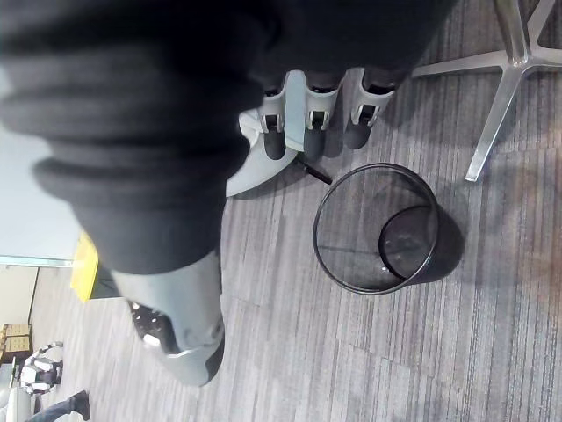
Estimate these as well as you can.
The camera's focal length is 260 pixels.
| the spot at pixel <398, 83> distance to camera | 10 cm |
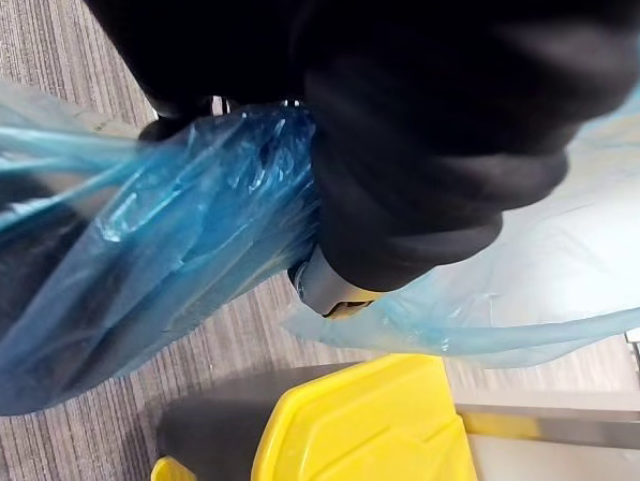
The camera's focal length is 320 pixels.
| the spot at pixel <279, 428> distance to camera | 27 cm |
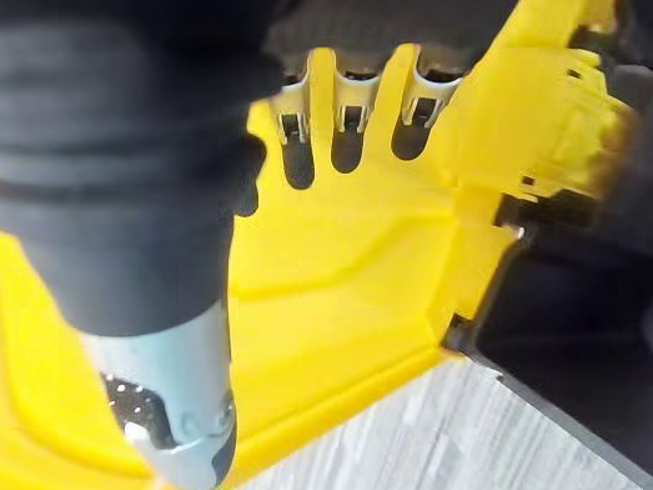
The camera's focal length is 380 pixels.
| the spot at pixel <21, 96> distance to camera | 4 cm |
